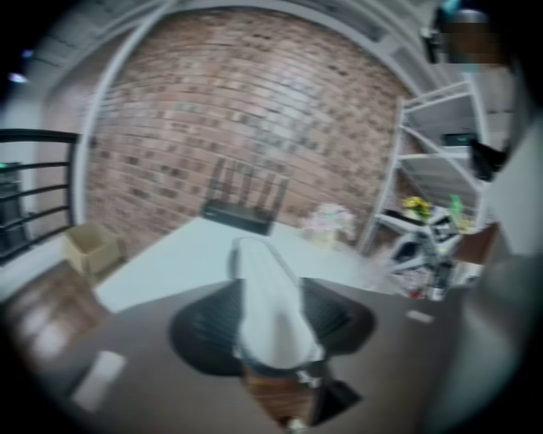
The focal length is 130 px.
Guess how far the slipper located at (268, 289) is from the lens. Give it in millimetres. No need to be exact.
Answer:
213 millimeters
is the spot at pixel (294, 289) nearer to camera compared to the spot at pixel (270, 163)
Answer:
yes
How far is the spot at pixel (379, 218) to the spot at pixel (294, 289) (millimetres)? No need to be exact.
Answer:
779 millimeters
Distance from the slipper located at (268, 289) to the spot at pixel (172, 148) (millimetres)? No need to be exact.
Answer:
793 millimeters
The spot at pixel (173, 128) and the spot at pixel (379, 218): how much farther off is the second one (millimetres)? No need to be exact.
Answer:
141 millimeters
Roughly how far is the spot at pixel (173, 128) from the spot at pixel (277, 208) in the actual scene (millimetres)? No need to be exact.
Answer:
707 millimeters
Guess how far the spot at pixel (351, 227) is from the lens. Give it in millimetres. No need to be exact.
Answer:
483 millimeters
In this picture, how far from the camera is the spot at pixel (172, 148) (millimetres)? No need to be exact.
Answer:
546 millimeters
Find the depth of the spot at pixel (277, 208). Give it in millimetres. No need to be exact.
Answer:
541 millimeters
